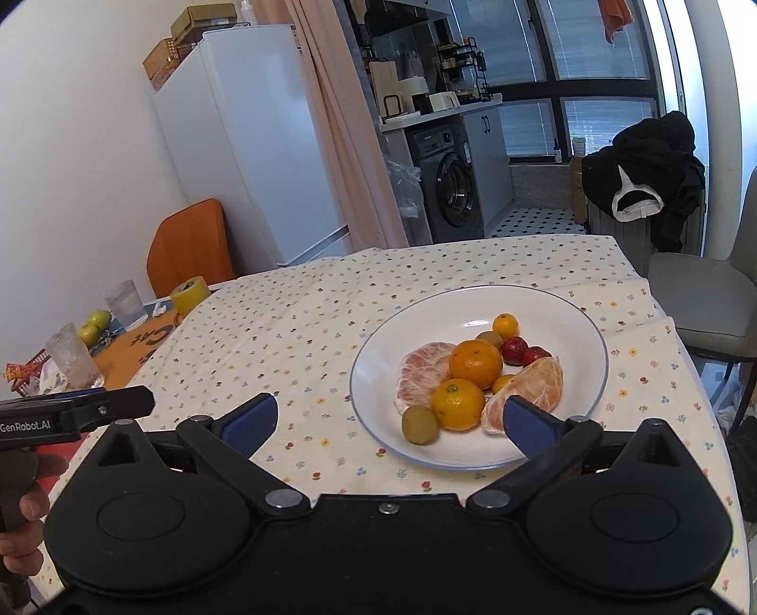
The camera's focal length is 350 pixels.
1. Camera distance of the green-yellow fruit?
9.2 in
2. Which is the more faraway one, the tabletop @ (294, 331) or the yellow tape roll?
The yellow tape roll
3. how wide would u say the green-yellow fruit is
1.0 in
